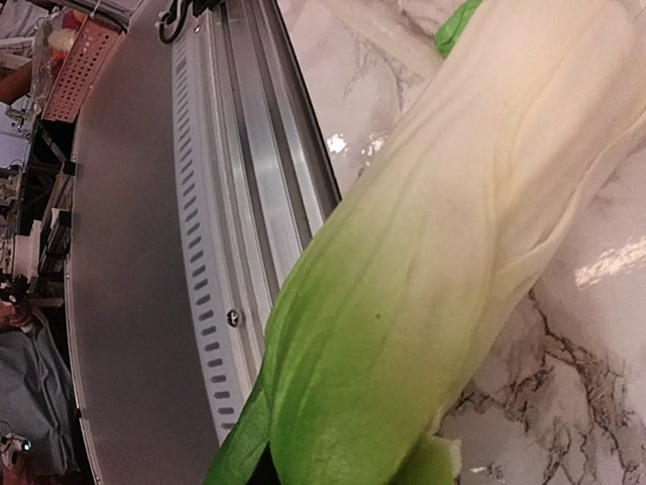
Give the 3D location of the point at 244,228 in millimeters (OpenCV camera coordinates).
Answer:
(-42, -7, 206)

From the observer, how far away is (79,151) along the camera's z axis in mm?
552

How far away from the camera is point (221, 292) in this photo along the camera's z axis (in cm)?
21.4

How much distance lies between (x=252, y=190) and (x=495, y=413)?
173mm

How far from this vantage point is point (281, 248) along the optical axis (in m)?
0.186

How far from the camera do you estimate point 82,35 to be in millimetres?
489

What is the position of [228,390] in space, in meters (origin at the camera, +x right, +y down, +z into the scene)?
(-0.054, 0.094, 0.200)

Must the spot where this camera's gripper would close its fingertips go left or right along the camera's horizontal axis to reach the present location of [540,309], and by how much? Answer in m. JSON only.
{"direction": "right", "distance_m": 0.080}

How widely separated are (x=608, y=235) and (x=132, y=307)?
353 millimetres

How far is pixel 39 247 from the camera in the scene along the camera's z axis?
653mm

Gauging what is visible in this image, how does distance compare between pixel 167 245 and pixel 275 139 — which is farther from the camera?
pixel 167 245

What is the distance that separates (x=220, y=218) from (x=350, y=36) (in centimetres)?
13.9

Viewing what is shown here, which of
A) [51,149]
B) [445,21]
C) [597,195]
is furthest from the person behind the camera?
[51,149]

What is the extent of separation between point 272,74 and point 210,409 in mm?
228

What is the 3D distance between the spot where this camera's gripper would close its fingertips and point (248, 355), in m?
0.107

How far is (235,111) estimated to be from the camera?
9.04 inches

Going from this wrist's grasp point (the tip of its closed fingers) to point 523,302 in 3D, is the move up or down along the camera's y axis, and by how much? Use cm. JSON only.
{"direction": "up", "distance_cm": 2.9}

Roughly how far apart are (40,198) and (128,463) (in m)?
3.176

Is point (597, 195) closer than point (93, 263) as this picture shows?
Yes

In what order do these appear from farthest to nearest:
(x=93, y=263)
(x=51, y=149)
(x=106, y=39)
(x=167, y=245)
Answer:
(x=51, y=149) > (x=106, y=39) > (x=93, y=263) > (x=167, y=245)

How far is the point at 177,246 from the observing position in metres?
0.255

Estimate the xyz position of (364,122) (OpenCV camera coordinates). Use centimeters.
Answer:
(2.4, -5.7, 16.2)

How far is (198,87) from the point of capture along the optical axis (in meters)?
0.269

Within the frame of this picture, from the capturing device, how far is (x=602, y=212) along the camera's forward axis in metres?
0.094

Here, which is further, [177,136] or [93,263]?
[93,263]

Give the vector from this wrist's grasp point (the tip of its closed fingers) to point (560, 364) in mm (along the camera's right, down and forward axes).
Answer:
(87, -7, 4)

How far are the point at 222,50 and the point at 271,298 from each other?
0.211 m
